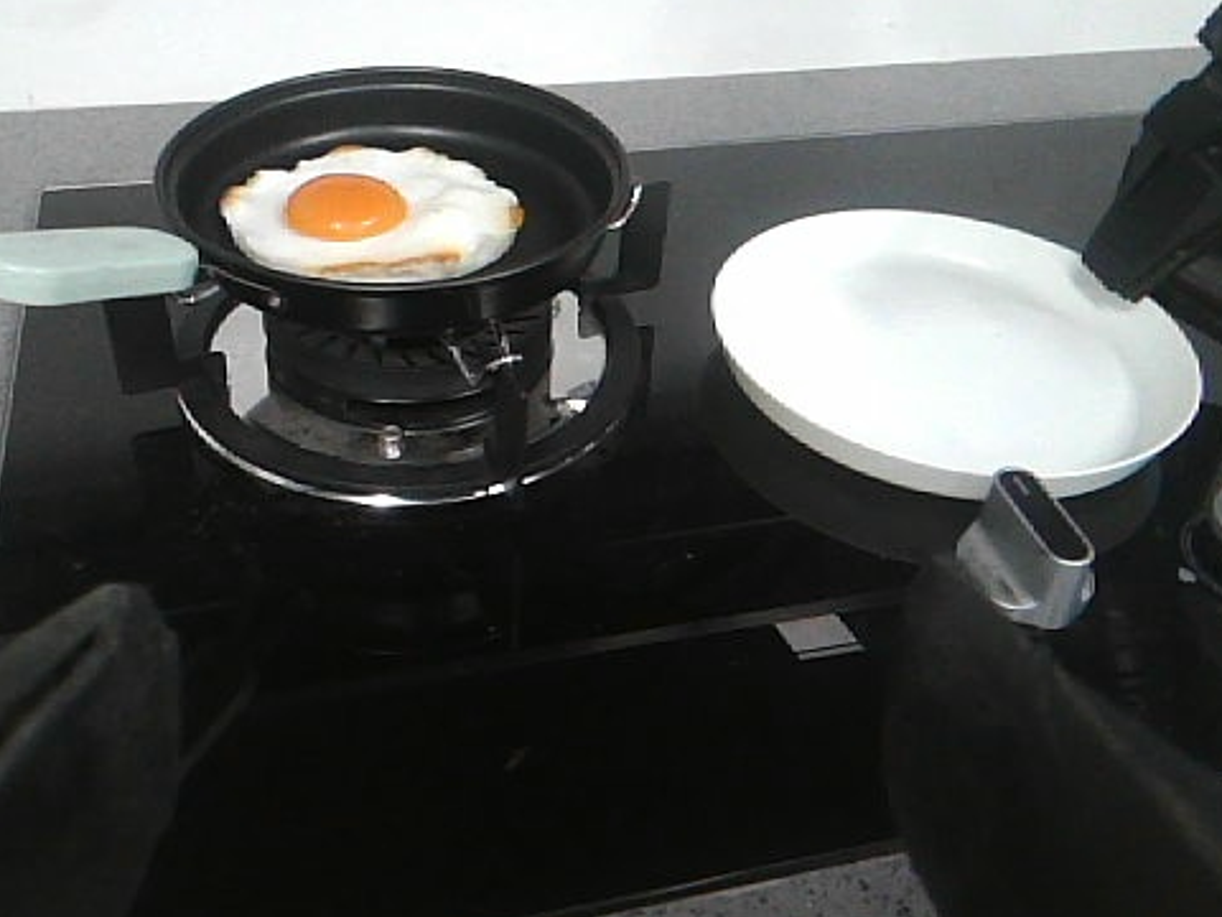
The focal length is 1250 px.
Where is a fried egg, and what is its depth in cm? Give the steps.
Position in the image: (357, 212)
Endpoints: (222, 208), (520, 219)
Size in pixels = √((520 - 222)² + (219 - 208)²) = 298 px
Real size ≈ 10.5 cm
Distance = focal length × real size / size in pixels = 1250 × 10.5 / 298 = 44.0 cm
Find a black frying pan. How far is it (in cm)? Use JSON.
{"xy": [540, 143], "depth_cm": 48.4}
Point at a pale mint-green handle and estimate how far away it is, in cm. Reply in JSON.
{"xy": [75, 263], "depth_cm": 33.3}
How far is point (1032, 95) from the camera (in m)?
0.74
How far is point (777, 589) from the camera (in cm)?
40.3
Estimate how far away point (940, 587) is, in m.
0.10
